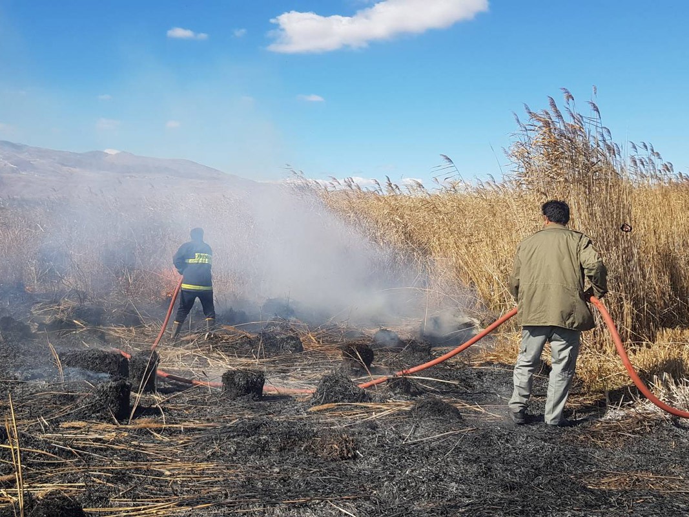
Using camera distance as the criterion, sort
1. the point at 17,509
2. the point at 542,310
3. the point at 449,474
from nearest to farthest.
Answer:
1. the point at 17,509
2. the point at 449,474
3. the point at 542,310

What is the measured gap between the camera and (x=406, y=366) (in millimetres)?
6590

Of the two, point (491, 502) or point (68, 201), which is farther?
point (68, 201)

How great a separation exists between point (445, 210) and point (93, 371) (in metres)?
7.61

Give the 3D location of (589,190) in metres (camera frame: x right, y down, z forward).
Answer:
(2.70, -0.75, 6.37)

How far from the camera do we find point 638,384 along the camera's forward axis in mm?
4378

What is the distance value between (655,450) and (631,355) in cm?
220

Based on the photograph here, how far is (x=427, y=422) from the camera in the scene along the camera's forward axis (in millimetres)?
4632

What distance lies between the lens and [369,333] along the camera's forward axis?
28.1 ft

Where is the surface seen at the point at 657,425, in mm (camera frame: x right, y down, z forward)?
(2463, 1314, 4561)

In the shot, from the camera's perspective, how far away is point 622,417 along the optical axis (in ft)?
15.6

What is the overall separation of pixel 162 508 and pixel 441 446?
195 centimetres

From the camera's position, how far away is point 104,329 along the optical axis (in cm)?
835

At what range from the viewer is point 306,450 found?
160 inches

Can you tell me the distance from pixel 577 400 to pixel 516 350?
5.20 feet

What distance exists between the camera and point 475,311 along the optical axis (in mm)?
8366

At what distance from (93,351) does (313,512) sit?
4037mm

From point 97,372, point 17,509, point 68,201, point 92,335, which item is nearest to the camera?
point 17,509

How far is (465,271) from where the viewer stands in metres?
9.12

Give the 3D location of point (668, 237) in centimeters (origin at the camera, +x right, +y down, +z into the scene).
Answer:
(428, -28, 767)

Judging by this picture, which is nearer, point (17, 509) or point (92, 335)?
point (17, 509)

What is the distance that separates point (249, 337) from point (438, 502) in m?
4.82

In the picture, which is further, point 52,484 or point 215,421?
point 215,421
